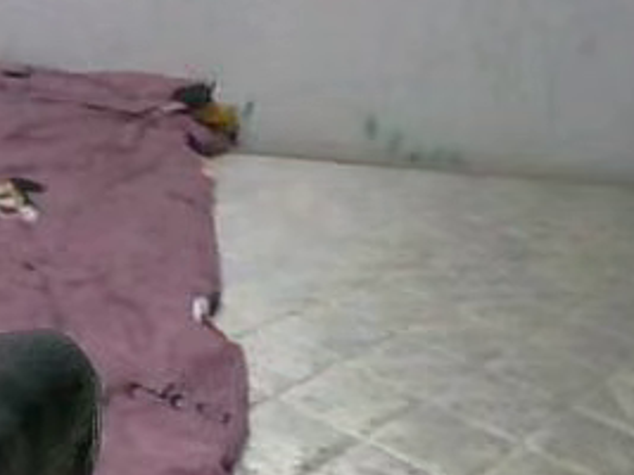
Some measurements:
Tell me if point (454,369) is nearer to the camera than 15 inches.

no

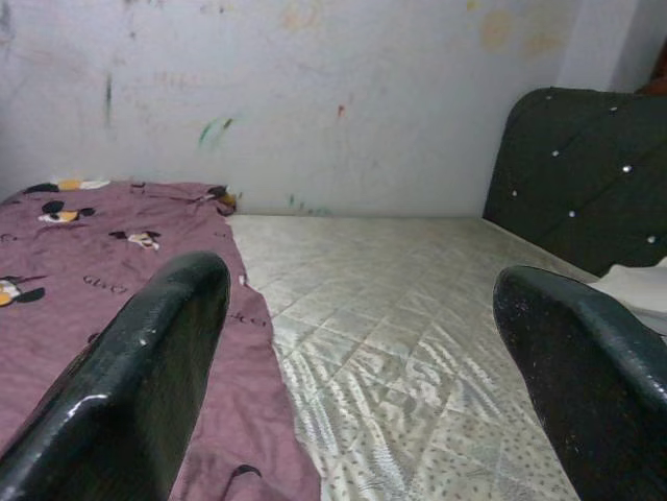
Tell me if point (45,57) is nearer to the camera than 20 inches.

no

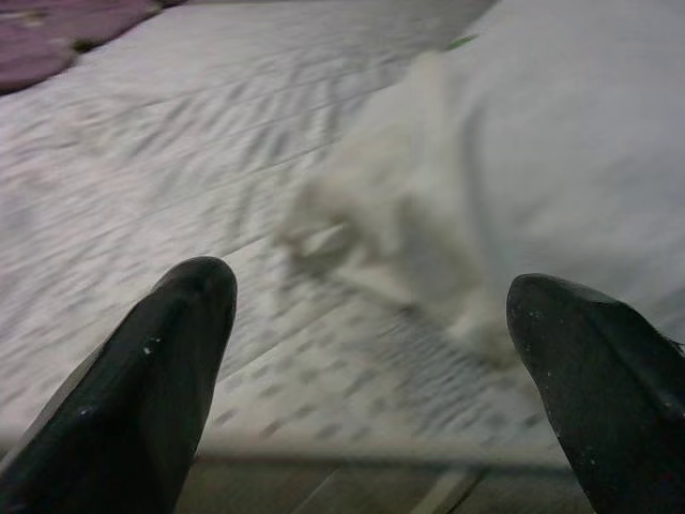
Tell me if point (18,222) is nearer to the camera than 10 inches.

no

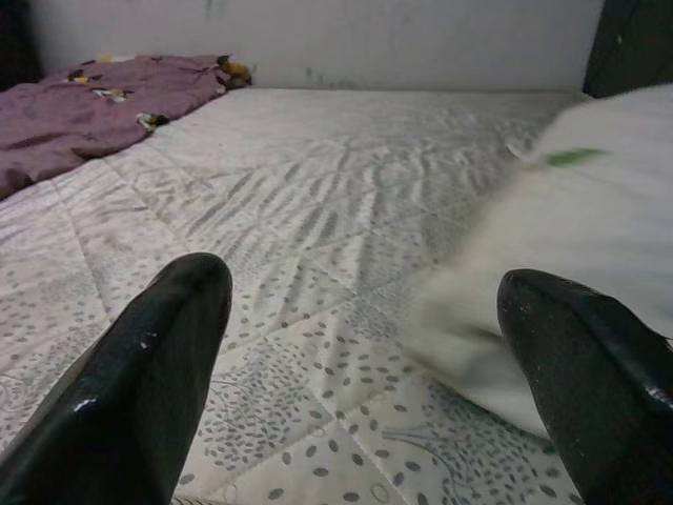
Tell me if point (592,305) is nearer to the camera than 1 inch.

no

